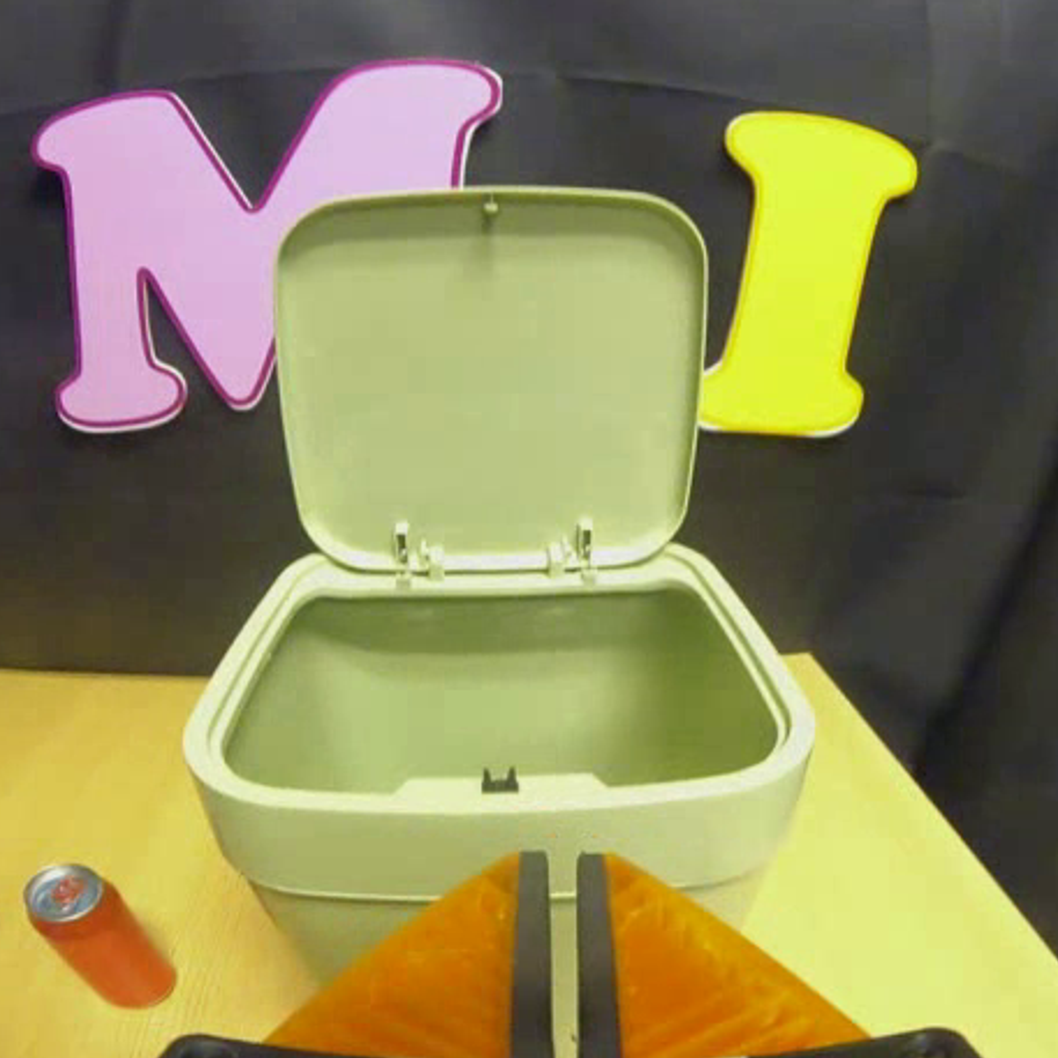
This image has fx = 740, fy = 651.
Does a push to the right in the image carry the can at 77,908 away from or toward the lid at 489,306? toward
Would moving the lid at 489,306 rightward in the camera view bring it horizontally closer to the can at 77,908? no
